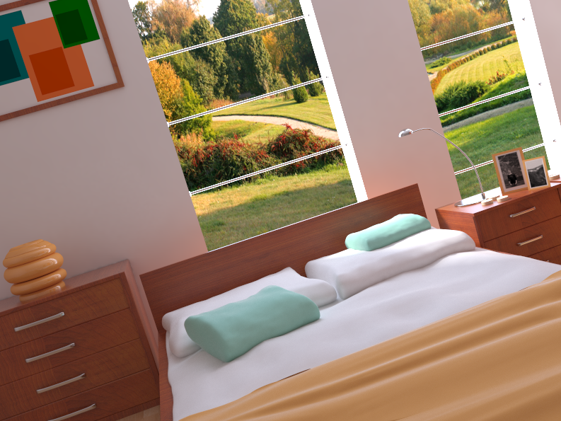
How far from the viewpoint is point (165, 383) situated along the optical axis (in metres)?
2.18

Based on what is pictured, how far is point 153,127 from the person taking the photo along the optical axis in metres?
3.11

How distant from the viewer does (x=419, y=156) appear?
11.2 ft

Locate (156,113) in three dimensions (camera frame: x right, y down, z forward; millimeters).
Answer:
(-617, -483, 3112)

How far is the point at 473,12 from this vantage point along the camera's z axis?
525 centimetres

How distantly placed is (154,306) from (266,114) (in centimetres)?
276

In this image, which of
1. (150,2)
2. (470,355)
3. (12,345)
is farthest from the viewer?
(150,2)

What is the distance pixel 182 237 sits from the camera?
3172mm

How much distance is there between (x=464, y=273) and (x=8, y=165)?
2137 millimetres

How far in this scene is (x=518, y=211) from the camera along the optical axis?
109 inches

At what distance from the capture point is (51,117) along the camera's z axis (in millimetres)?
3012

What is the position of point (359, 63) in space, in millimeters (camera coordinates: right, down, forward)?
(411, -772, 3304)

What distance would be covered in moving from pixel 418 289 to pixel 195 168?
3254mm

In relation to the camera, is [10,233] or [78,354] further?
[10,233]

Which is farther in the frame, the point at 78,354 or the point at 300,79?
the point at 300,79

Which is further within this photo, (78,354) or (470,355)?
(78,354)

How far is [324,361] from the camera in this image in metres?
1.88

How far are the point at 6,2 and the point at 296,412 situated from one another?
2.45m

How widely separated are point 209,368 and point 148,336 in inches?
33.6

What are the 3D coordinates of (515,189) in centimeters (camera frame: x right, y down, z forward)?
(107, -10, 290)

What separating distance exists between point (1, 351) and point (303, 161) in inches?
128

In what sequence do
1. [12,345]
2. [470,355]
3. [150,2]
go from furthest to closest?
[150,2], [12,345], [470,355]

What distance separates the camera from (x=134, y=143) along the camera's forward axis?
3.10 metres
